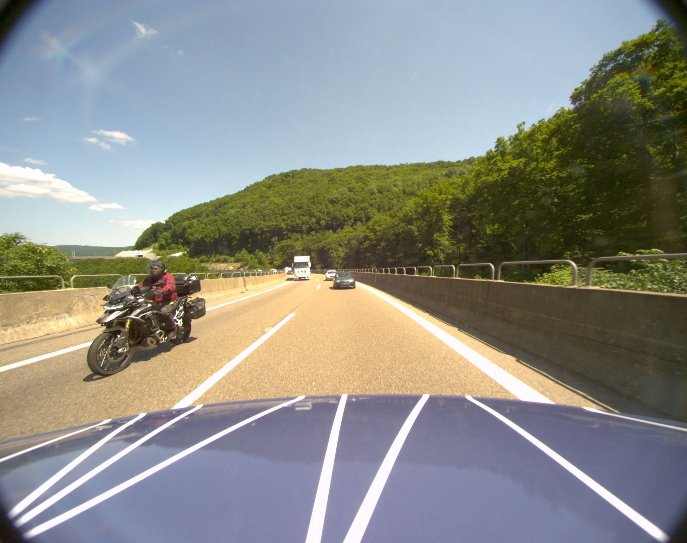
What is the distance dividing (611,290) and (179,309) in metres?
17.1

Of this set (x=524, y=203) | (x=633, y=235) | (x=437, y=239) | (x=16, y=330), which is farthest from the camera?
(x=437, y=239)

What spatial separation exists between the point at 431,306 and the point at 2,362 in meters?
10.6

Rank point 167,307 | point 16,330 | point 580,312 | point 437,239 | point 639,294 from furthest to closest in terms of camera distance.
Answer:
point 437,239 → point 639,294 → point 16,330 → point 167,307 → point 580,312

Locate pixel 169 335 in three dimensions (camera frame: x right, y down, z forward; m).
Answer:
(-3.36, 1.17, 4.62)

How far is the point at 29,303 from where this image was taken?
6.17m

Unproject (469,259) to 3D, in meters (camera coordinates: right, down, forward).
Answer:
(36.89, -4.24, 71.31)

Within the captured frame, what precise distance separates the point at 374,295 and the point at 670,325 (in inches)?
479

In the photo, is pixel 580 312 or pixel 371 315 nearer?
pixel 580 312

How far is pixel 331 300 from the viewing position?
1311cm

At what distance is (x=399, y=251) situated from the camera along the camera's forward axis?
79689mm

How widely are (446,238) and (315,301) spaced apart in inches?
2462

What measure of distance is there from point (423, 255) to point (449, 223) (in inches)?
586

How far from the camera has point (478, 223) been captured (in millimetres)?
72403

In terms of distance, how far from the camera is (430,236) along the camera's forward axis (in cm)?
7263

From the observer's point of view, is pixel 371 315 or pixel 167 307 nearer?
pixel 167 307

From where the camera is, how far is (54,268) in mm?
10207

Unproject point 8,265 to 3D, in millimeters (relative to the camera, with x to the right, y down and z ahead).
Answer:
(-13615, -338, 9760)

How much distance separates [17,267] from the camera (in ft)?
29.7

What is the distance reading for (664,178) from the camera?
67.9 ft

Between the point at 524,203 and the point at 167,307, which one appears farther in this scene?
the point at 524,203

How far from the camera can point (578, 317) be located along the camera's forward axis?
3281 millimetres

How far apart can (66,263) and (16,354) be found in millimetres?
8112
